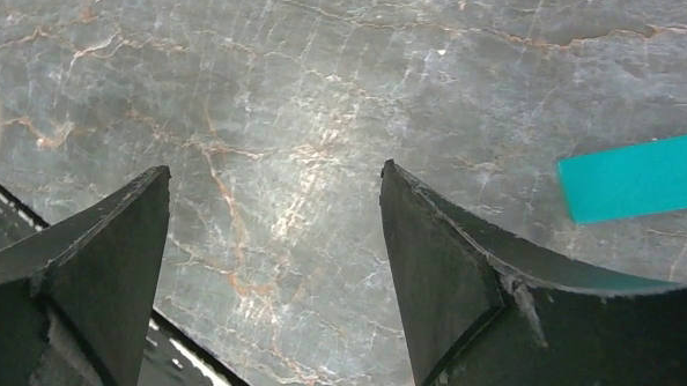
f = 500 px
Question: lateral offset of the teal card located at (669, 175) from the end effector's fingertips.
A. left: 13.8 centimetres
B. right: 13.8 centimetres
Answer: B. right: 13.8 centimetres

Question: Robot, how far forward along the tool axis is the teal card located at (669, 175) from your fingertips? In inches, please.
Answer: 0.5 inches.

